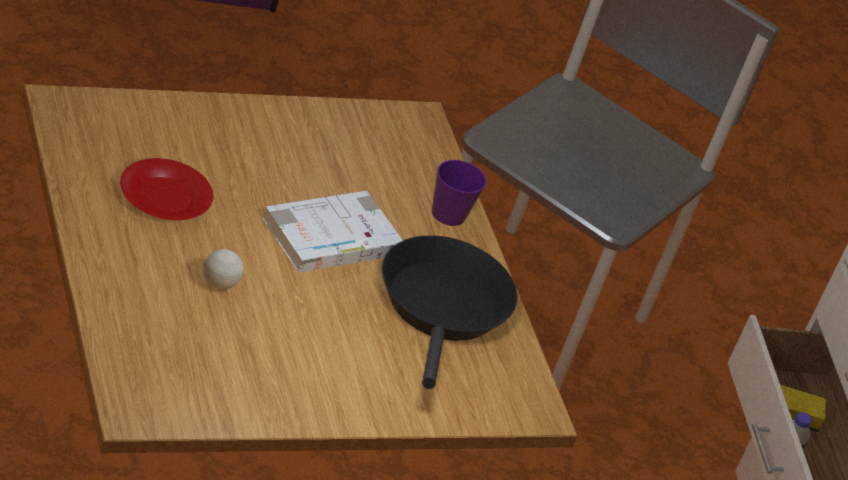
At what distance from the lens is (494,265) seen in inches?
164.51

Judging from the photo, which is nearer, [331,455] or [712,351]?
[331,455]

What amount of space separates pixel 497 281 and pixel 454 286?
7.5 centimetres

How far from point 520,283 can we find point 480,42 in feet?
3.05

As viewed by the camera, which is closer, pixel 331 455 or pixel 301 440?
pixel 301 440

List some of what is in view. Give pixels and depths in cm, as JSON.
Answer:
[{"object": "cup", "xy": [456, 191], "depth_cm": 422.5}, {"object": "book", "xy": [331, 230], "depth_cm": 414.9}]

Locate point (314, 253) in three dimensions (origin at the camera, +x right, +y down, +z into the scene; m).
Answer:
(-0.186, 0.023, 4.092)

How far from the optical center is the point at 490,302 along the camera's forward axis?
13.631ft

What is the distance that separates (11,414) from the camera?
15.777 ft

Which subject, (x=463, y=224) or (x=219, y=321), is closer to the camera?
(x=219, y=321)

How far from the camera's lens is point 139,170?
163.88 inches

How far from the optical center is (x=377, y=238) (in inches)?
164.00

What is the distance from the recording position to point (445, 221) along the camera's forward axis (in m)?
4.28

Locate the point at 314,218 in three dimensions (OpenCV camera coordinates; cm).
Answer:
(-18.9, -3.7, 416.2)

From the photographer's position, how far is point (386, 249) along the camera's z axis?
4.17m

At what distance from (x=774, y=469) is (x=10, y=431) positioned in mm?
1503

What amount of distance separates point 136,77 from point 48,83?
221 mm

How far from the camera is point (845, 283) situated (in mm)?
4792
